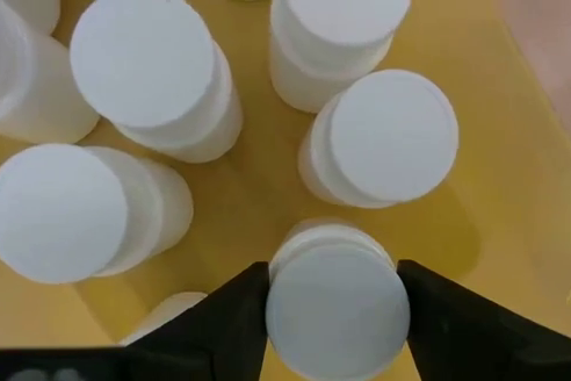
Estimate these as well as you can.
Q: Work out how the tool tip must move in its own frame to touch the white bottle at pixel (152, 71).
A: 48 mm left, then 57 mm up, then 4 mm forward
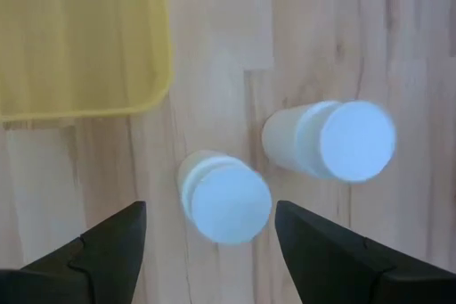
Q: Work out how the tool tip must move in its own frame to touch the yellow basket at pixel (6, 61).
A: 120 mm left, then 52 mm up, then 91 mm forward
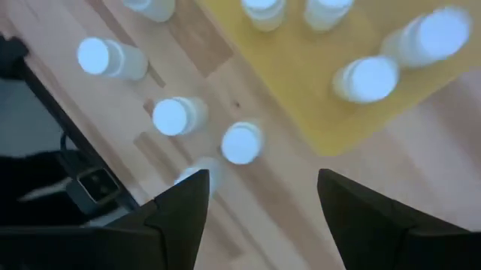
Q: Work out how the tool tip must move in its own frame to touch the bottle at pixel (109, 58).
A: 142 mm left, then 44 mm up, then 156 mm forward
